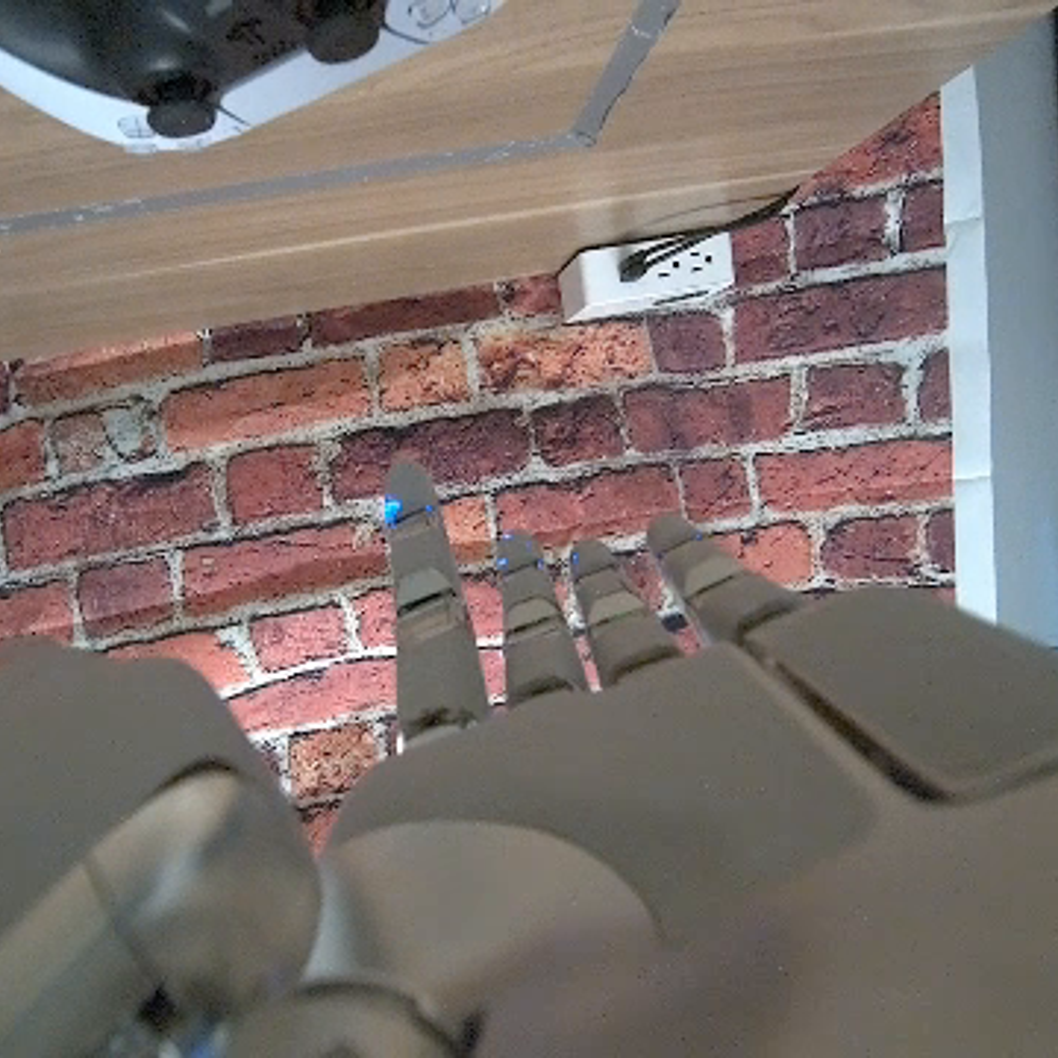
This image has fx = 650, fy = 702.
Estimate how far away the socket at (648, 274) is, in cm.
55.4
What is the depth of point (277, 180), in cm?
34.3
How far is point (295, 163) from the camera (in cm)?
32.7
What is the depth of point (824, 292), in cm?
62.3
